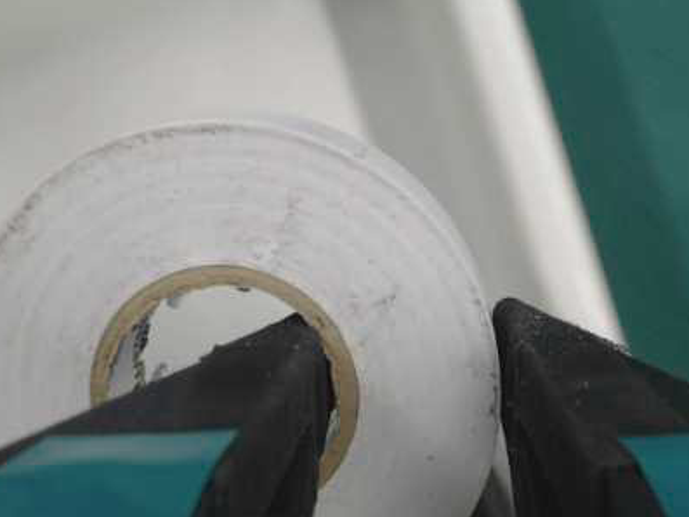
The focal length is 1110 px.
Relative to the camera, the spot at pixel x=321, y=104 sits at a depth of 9.2 inches.
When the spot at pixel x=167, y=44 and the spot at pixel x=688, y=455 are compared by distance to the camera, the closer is the spot at pixel x=688, y=455.
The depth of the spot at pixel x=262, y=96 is 9.2 inches.
